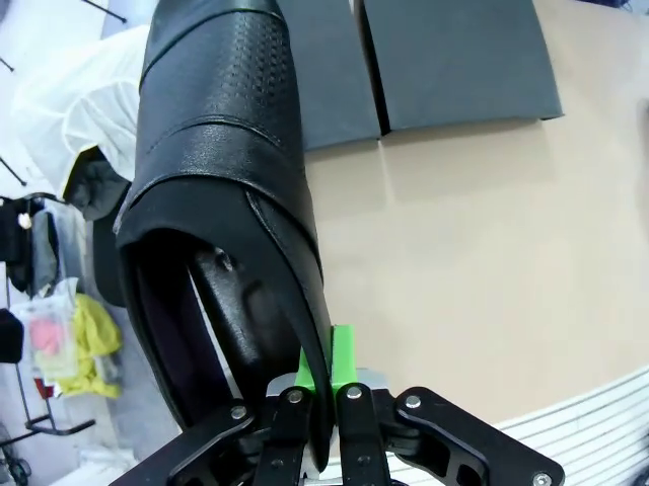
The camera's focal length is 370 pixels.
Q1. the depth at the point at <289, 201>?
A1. Roughly 114 millimeters

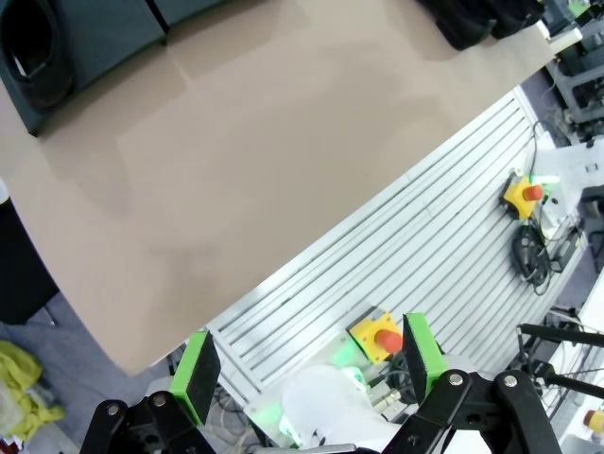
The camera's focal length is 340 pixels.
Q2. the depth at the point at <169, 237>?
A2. Roughly 418 millimeters

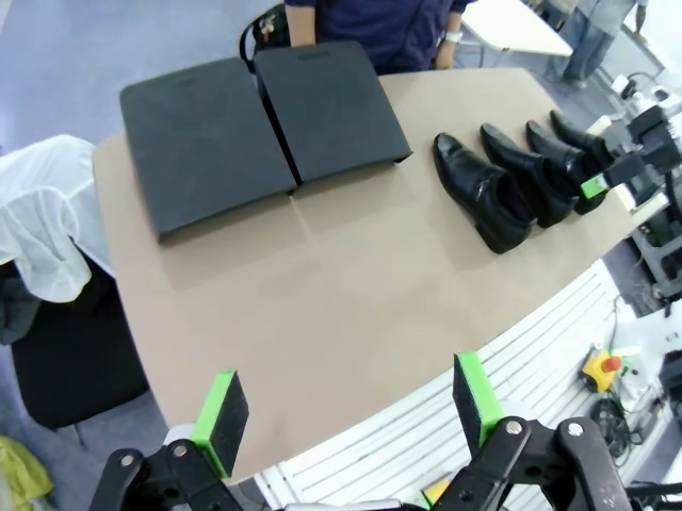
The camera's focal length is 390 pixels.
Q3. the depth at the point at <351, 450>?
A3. Roughly 622 millimeters

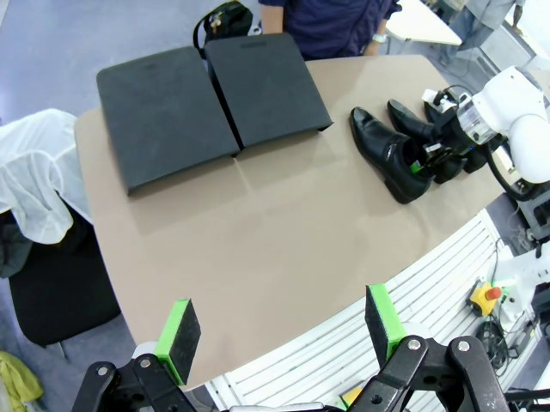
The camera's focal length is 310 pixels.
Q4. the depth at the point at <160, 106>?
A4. Roughly 516 millimeters

